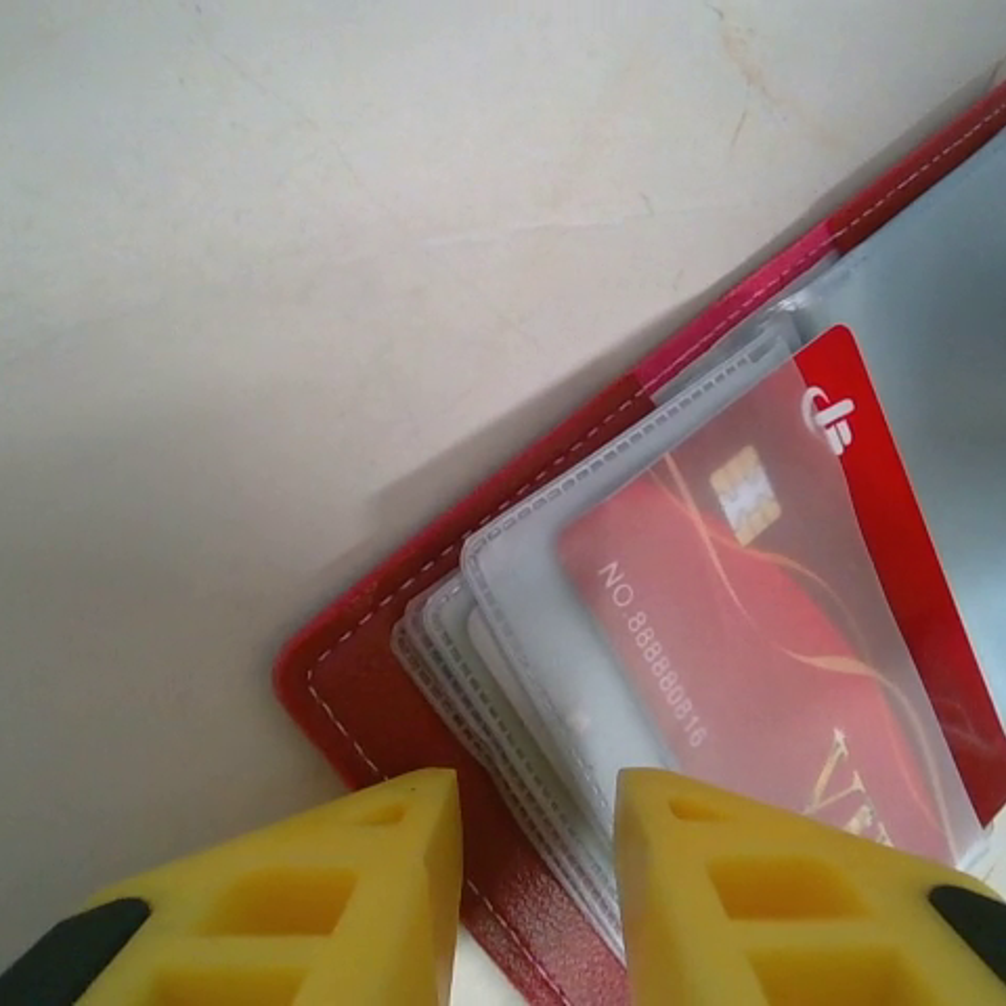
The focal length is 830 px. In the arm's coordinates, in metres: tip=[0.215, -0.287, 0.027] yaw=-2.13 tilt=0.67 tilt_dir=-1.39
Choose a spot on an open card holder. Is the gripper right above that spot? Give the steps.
Open card holder: at (357, 692)
Where the gripper would land: (524, 799)
Offset right in the picture ≈ -0.018 m
Offset up in the picture ≈ 0.014 m
Picture right, in the arm's axes = (cos(yaw), sin(yaw)) = (cos(-2.13), sin(-2.13)) = (-0.531, -0.848)
Picture up, in the arm's axes = (-sin(yaw), cos(yaw)) = (0.848, -0.531)
Move = offset right × picture right + offset up × picture up = -0.018 × (-0.531, -0.848) + 0.014 × (0.848, -0.531) = (0.021, 0.008) m
Target = tip + move = (0.215, -0.287) + (0.021, 0.008) = (0.236, -0.279) m
Distance to move = √(0.021² + 0.008²) = 0.022 m
Lined up (within 0.02 m)? 0.022 ≥ 0.02, so no
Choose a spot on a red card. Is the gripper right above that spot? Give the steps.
Red card: at (776, 608)
Where the gripper would land: (524, 799)
Offset right in the picture ≈ 0.036 m
Offset up in the picture ≈ 0.020 m
Picture right, in the arm's axes = (cos(yaw), sin(yaw)) = (cos(-2.13), sin(-2.13)) = (-0.531, -0.848)
Picture up, in the arm's axes = (-sin(yaw), cos(yaw)) = (0.848, -0.531)
Move = offset right × picture right + offset up × picture up = 0.036 × (-0.531, -0.848) + 0.020 × (0.848, -0.531) = (-0.002, -0.041) m
Target = tip + move = (0.215, -0.287) + (-0.002, -0.041) = (0.213, -0.328) m
Distance to move = √((-0.002)² + (-0.041)²) = 0.041 m
Lined up (within 0.02 m)? 0.041 ≥ 0.02, so no
